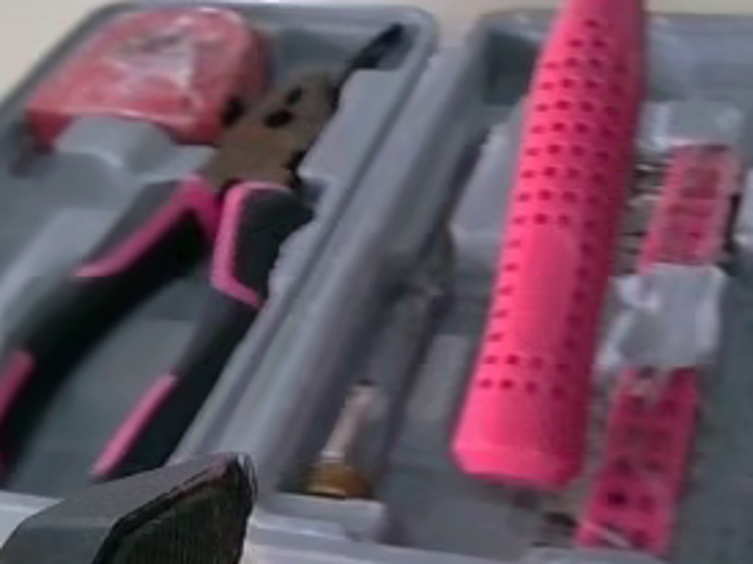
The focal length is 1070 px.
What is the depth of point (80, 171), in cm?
29.3
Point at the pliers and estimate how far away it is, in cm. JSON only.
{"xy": [168, 275], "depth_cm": 26.0}
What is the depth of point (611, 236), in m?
0.20
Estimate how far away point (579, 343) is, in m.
0.18
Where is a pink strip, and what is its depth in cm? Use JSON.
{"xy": [642, 395], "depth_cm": 21.3}
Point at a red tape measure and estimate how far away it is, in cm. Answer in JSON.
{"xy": [146, 61], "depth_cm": 31.1}
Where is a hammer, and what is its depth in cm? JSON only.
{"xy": [549, 217], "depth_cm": 19.2}
